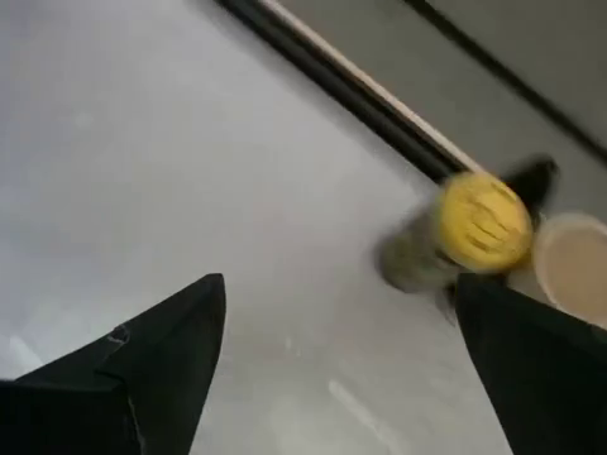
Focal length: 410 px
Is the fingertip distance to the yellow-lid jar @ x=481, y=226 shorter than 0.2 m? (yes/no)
Yes.
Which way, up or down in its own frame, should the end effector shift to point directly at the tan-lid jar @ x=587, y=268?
Down.
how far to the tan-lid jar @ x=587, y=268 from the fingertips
6.4 in.
